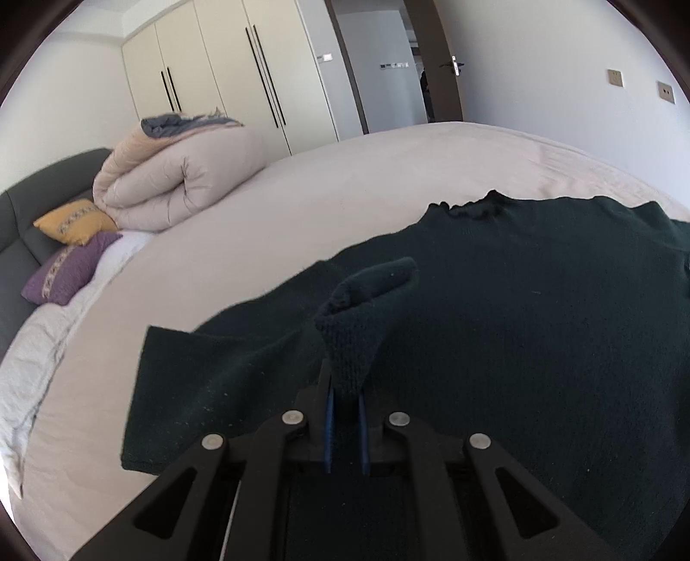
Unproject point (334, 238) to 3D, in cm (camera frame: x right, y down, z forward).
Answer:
(-1.1, -6.4, 27.8)

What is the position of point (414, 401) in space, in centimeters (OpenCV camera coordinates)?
(3.3, 4.8, 11.5)

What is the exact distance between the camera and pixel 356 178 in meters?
0.460

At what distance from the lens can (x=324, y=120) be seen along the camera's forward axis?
163.6 centimetres

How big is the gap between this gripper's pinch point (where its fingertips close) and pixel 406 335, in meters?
0.040

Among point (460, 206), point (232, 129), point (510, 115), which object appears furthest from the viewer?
point (510, 115)

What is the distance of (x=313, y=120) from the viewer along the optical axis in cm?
162.8

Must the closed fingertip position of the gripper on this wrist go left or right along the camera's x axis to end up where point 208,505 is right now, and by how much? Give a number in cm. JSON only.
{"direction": "left", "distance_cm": 3.2}

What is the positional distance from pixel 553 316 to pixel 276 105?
2.090 meters

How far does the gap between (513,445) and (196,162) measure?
36.40 inches

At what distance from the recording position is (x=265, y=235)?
1.122 ft

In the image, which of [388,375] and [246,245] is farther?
[246,245]

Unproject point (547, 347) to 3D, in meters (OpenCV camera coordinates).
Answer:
(0.112, 0.026, 0.114)

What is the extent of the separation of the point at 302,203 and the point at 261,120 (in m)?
1.767

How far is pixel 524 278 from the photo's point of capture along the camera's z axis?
157 millimetres

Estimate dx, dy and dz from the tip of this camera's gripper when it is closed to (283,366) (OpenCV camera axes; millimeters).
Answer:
(-33, 2, 10)

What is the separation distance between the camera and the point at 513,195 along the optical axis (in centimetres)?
27.2

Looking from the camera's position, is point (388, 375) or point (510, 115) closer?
point (388, 375)

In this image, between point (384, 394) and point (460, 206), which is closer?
point (384, 394)

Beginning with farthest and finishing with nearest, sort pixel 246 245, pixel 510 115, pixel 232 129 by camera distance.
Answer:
1. pixel 510 115
2. pixel 232 129
3. pixel 246 245

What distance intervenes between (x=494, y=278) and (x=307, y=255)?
0.175 meters

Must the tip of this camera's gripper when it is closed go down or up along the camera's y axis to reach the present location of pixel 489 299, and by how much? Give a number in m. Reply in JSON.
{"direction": "up", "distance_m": 0.034}

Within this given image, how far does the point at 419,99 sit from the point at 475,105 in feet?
5.196

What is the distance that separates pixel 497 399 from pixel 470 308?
0.060m

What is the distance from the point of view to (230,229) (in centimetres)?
42.5

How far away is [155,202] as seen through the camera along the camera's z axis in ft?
2.288

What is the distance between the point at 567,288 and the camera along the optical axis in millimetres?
138
